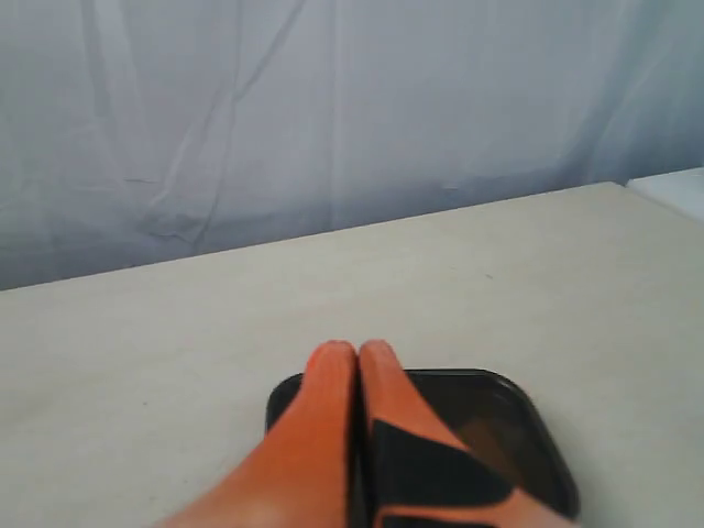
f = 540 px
Q: Depth reading at the lid at (516, 424)? [millimetres] Roughly is fine.
A: 471 mm
Q: I wonder if the point at (220, 420) is further away from the camera than the point at (370, 444). Answer yes or no.
A: yes
Q: How far does the point at (603, 136) lie from the point of view of this shot? [millimetres] Roughly is fine.
A: 1049 mm
Q: delta depth the point at (531, 149) vs the point at (86, 494)? [millimetres] Roughly is fine.
A: 550 mm
Q: Range to the point at (366, 433)? [millimetres] Roughly is fine.
A: 93 mm
Q: Are the camera and the point at (26, 103) separated by more than 500 mm? Answer yes or no.
A: yes
